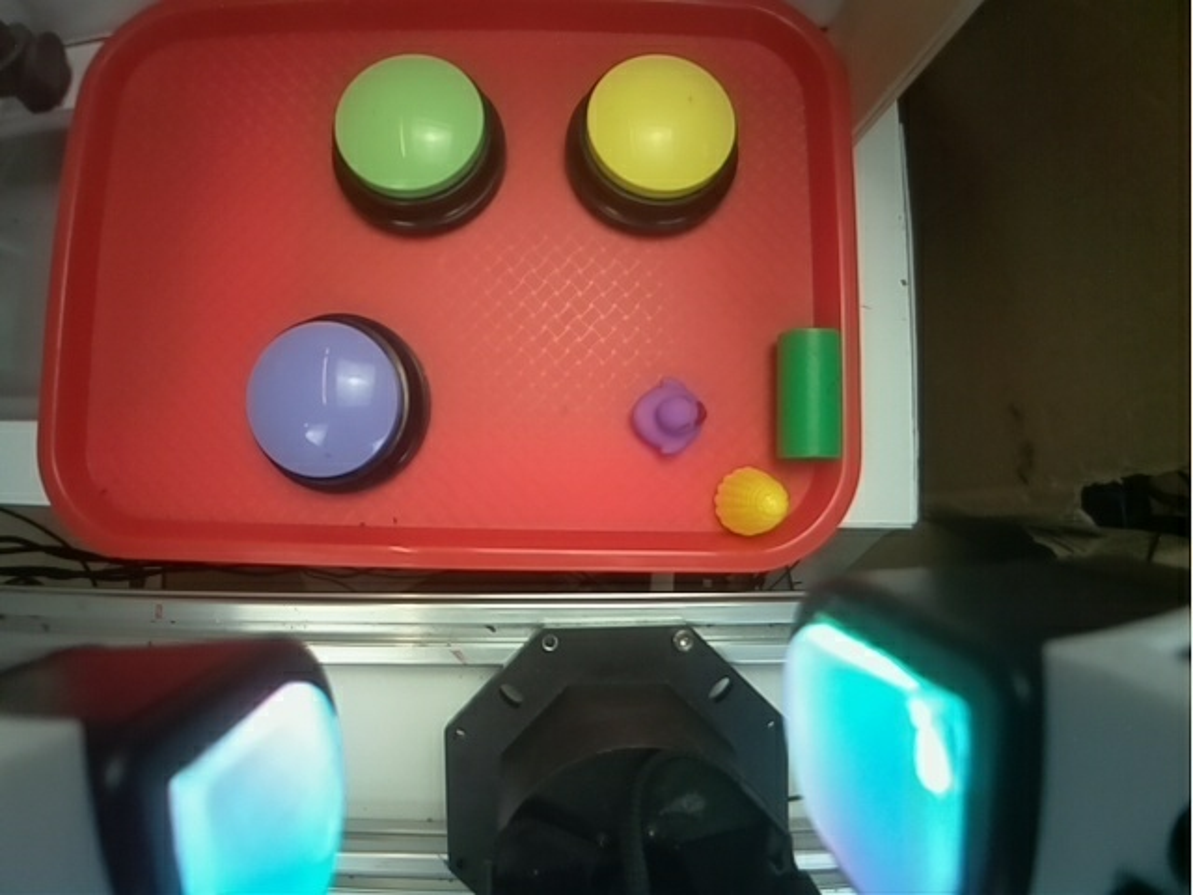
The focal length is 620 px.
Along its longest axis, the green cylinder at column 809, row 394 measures 2.4 inches.
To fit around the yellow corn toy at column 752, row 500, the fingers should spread 1.4 inches.
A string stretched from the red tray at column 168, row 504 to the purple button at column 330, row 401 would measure 4.3 inches.
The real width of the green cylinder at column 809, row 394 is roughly 1.2 inches.
